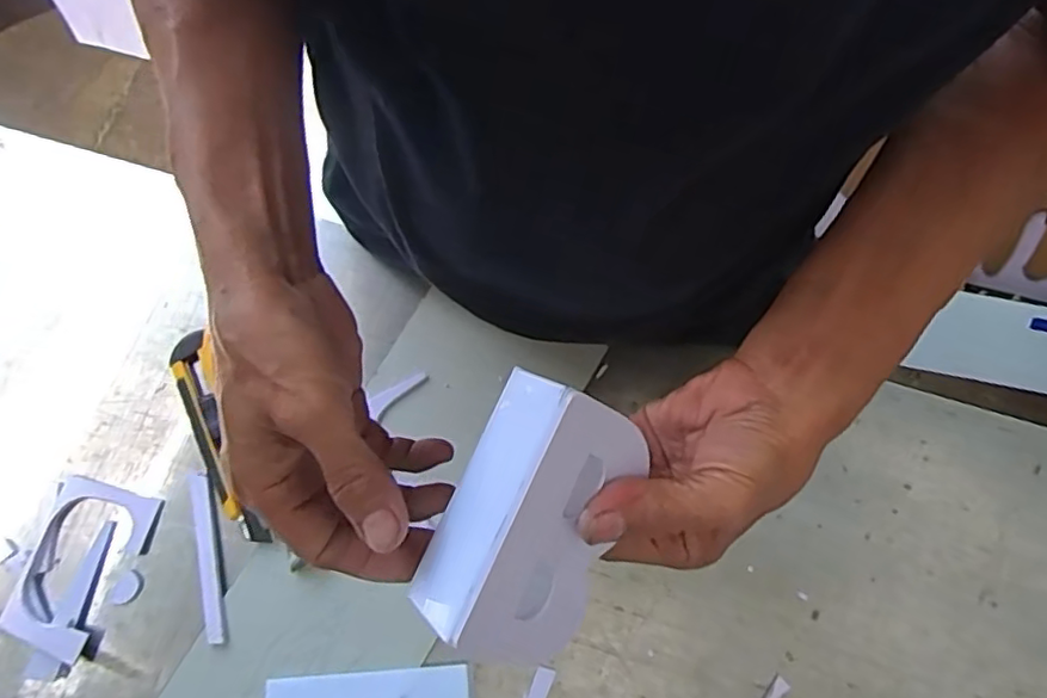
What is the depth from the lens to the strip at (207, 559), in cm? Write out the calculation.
Edge pixels: (200, 473), (218, 645)
True span parallel to the image plane ≈ 12.1 cm
Apparent span = √((218 - 200)² + (645 - 473)²) = 173 px
Focal length ≈ 680 px
Distance from the camera = focal length × true span / apparent span = 680 × 12.1 / 173 = 47.6 cm
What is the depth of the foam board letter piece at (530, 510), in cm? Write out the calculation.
Edge pixels: (594, 398), (470, 659)
True span parallel to the image plane ≈ 12.3 cm
Apparent span = √((594 - 470)² + (659 - 398)²) = 289 px
Distance from the camera = focal length × true span / apparent span = 680 × 12.3 / 289 = 28.9 cm
